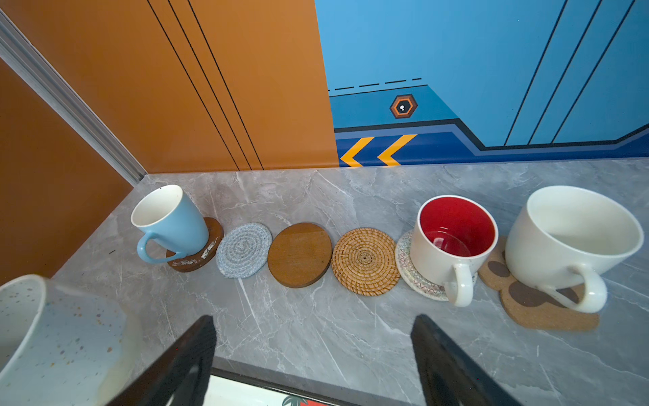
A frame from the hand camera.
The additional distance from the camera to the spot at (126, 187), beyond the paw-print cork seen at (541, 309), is 16.2 inches.
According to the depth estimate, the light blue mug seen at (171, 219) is 13.8 inches from the camera.
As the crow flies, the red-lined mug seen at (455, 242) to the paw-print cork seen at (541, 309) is 4.3 inches.
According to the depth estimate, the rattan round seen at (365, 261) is 13.8 inches from the camera.
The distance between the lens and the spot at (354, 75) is 15.7 inches.
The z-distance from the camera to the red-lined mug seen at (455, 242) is 12.9 inches.
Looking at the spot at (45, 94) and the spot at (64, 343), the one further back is the spot at (45, 94).
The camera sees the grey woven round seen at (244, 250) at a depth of 16.1 inches.
